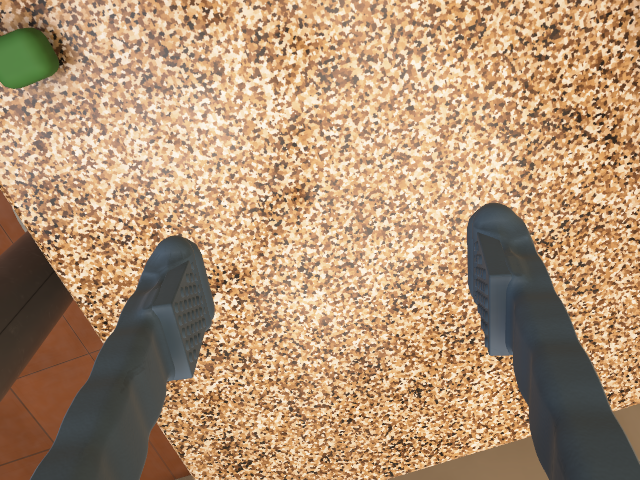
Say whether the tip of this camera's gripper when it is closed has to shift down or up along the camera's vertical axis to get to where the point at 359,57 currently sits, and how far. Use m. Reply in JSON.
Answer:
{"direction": "up", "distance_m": 0.172}

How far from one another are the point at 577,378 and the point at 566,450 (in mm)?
17

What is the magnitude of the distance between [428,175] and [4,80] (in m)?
0.382

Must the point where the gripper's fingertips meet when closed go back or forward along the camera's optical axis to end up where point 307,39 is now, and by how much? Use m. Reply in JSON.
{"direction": "forward", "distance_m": 0.291}

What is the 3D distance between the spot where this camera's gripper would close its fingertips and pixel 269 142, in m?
0.347

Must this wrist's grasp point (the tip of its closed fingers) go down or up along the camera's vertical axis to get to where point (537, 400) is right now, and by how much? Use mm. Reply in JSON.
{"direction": "down", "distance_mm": 22}

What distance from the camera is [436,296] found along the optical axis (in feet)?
1.917

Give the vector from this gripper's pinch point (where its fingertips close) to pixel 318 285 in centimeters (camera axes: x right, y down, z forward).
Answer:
(-0.7, 4.0, 39.5)

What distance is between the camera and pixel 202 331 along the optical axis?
6.71 inches

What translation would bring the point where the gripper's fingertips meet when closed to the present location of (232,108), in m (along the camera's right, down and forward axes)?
(-0.085, -0.129, 0.313)

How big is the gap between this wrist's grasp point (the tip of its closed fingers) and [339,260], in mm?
384

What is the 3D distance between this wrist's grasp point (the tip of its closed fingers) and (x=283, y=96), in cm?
34.2

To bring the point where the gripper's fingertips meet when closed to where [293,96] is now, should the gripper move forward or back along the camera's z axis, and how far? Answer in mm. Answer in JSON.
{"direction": "forward", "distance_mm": 311}

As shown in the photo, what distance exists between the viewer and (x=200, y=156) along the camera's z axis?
50.7cm

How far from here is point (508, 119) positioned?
19.90 inches

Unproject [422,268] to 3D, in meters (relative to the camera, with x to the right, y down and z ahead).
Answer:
(0.109, 0.030, 0.569)

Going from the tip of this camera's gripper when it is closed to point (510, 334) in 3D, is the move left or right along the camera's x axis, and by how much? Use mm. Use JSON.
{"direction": "right", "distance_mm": 44}

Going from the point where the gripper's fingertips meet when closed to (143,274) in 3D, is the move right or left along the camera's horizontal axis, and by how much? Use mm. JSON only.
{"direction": "left", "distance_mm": 59}

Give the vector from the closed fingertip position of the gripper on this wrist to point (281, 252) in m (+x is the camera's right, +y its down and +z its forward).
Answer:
(-0.045, 0.004, 0.377)

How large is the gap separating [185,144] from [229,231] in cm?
9.7
